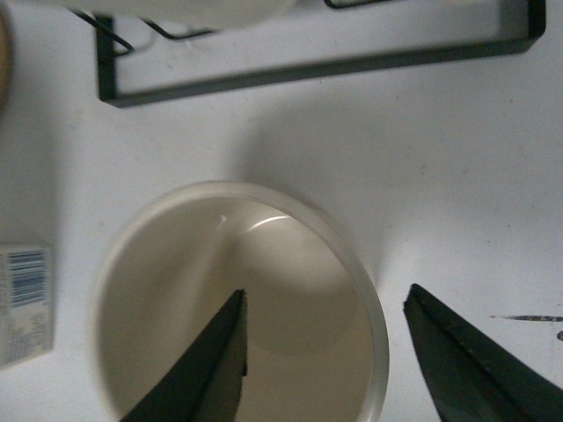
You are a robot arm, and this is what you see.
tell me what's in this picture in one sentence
a close-up from above of two black gripper fingers over an open off-white cup-like container on a pale surface, with a dark rectangular frame behind it and a small white box with blue markings at the left edge.
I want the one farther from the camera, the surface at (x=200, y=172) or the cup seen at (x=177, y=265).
surface at (x=200, y=172)
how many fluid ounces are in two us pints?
32 fluid ounces
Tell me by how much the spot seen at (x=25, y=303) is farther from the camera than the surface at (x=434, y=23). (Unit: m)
0.040
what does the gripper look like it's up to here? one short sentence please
it seems to be lining up to grab the rim of a round, off-white container.
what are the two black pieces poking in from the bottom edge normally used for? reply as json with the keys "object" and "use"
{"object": "gripper fingers", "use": "grasping and holding things"}
